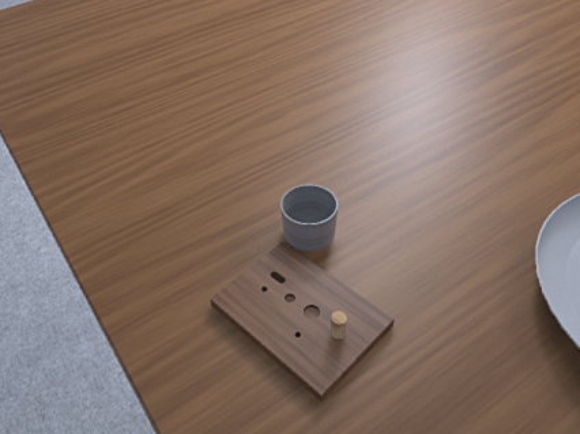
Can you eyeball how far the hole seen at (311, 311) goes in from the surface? ~0.4 centimetres
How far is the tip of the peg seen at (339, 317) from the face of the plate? ~1.9 centimetres
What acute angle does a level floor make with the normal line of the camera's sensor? ~46°
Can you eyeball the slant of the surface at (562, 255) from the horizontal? ~18°
